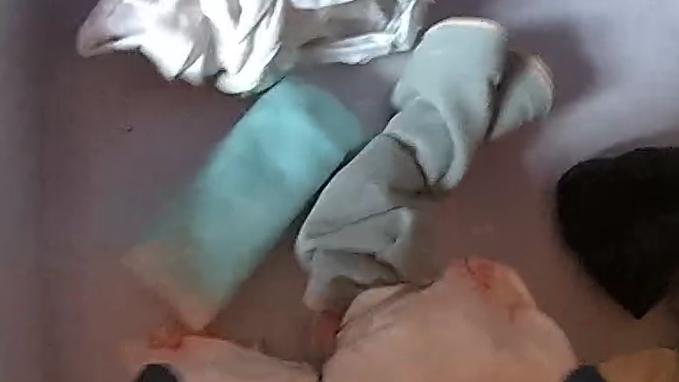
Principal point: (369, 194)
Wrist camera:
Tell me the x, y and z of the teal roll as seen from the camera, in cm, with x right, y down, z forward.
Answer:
(-4.4, -0.7, 22.2)
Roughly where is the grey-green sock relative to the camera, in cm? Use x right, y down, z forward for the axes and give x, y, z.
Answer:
(2.6, -2.6, 22.7)
